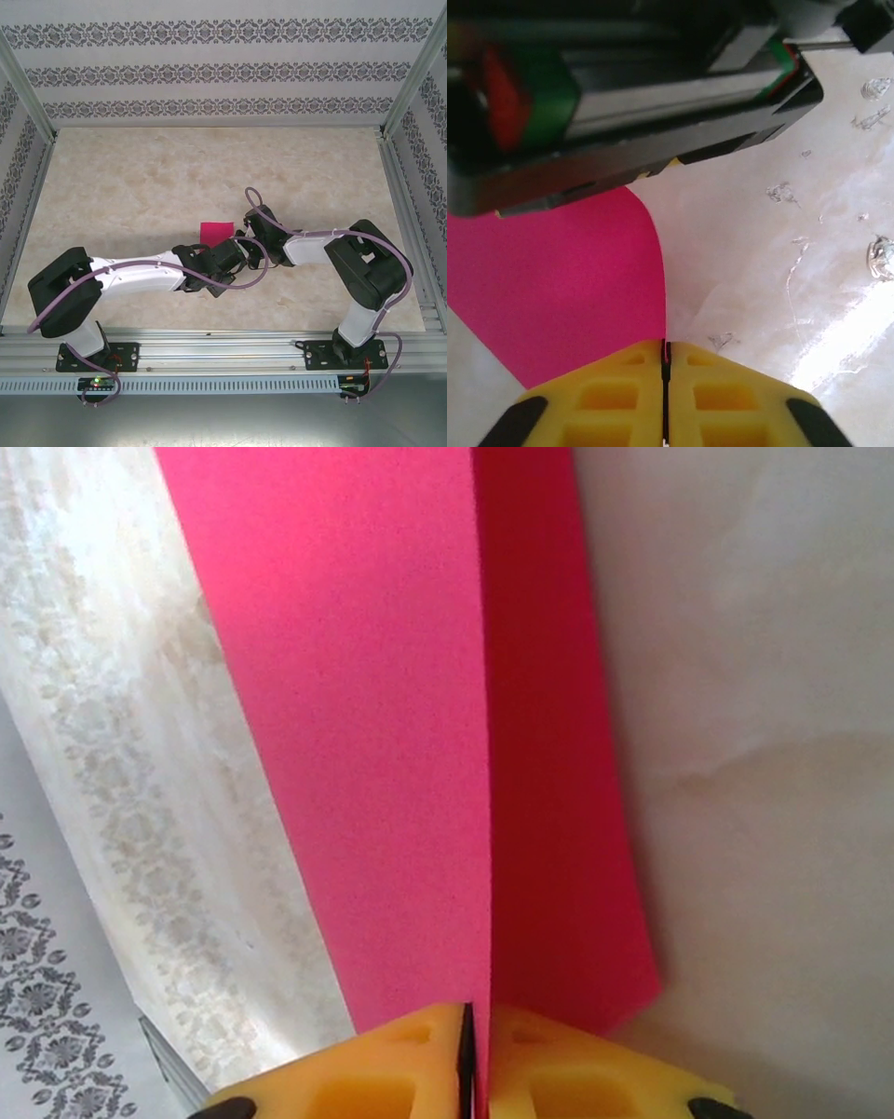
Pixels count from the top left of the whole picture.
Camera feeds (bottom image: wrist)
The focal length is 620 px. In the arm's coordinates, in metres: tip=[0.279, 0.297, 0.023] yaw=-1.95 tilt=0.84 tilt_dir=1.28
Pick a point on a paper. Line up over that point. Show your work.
Paper: at (375, 729)
Spot straight below the gripper: (534, 987)
Error right in the picture: about -0.034 m
Error up in the picture: about 0.036 m
Picture right, in the arm's axes = (cos(yaw), sin(yaw)) = (cos(-1.95), sin(-1.95)) = (-0.370, -0.929)
Picture up, in the arm's axes = (-sin(yaw), cos(yaw)) = (0.929, -0.370)
Move = error right * picture right + error up * picture up = -0.034 * (-0.370, -0.929) + 0.036 * (0.929, -0.370) = (0.046, 0.018) m
Goal = tip + move = (0.279, 0.297) + (0.046, 0.018) = (0.325, 0.315) m
Distance to move = sqrt(0.046^2 + 0.018^2) = 0.049 m
Lined up before moving (within 0.02 m)? 0.049 >= 0.02, so no
